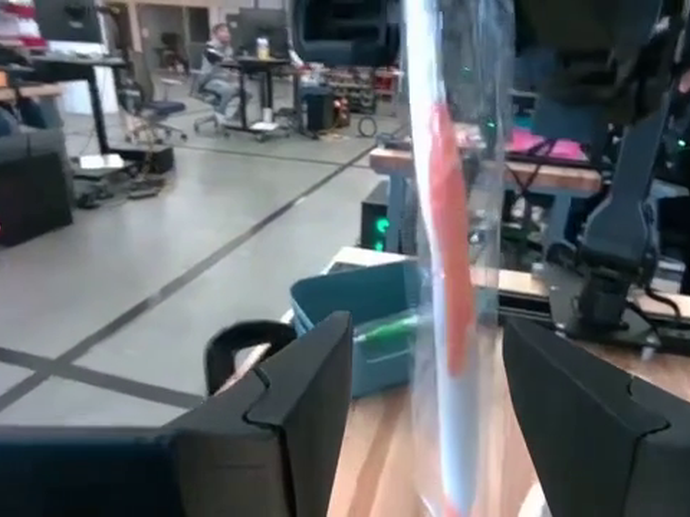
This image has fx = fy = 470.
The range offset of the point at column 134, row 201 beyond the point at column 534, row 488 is 3.50 meters.
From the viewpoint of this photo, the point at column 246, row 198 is 4.03 meters away.
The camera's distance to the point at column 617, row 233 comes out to 0.52 meters.
